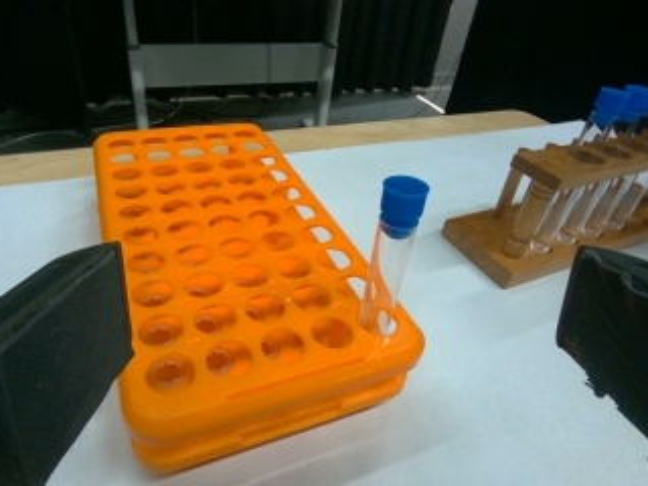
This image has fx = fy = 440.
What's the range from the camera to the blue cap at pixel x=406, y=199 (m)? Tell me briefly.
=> Around 0.155 m.
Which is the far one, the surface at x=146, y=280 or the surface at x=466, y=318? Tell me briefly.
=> Probably the surface at x=466, y=318.
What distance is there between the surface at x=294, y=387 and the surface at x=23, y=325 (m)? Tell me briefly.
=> Somewhere around 0.123 m.
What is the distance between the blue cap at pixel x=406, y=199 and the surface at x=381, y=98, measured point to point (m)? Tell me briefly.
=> They're about 2.512 m apart.
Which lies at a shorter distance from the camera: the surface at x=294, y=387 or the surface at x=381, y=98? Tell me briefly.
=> The surface at x=294, y=387 is nearer.
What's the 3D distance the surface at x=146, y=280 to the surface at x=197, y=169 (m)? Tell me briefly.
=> Roughly 0.117 m in a straight line.
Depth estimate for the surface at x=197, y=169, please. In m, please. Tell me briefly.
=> That's 0.293 m.
